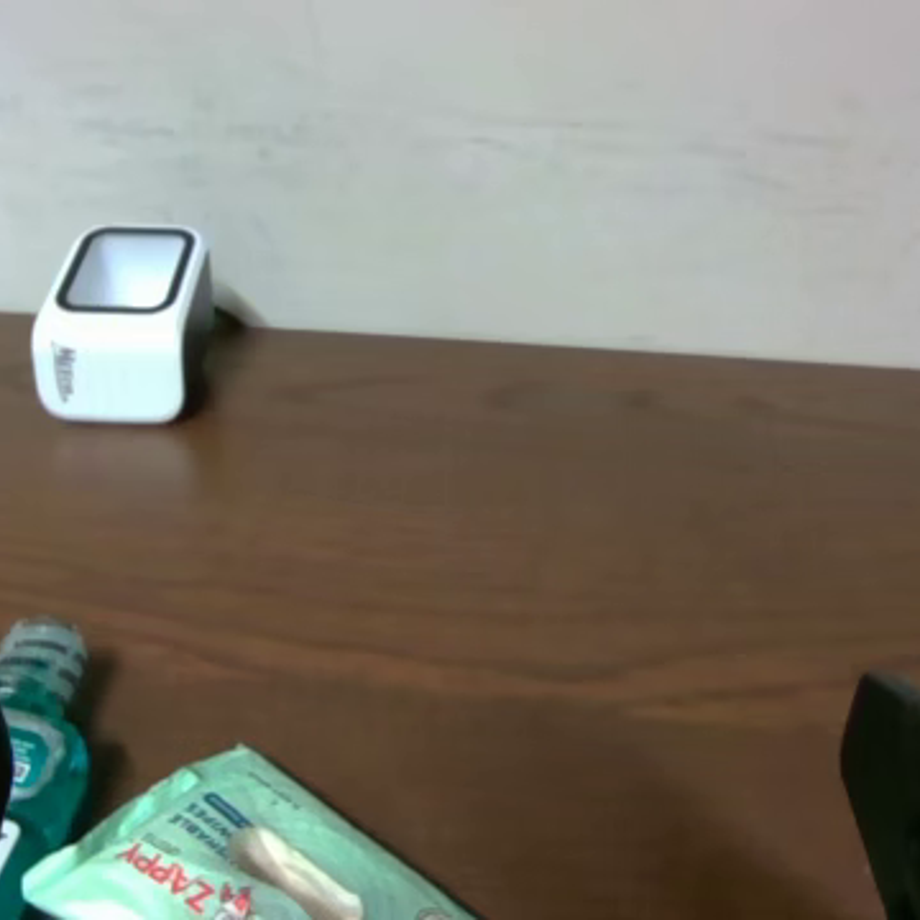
Measuring how far the Listerine bottle located at x=29, y=675 is from the packet located at x=223, y=847, with the tape's end hooked on the packet located at x=223, y=847, which way does the tape run across the photo: left or right? Format: JSON
=> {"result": "left"}
Turning the image 90 degrees clockwise, in which half would the packet located at x=223, y=847 land, top or bottom? Format: JSON
=> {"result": "top"}
To find the Listerine bottle located at x=29, y=675 in a copy of this photo flipped top-to-bottom, should you look on the right or left? Format: JSON
=> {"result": "left"}
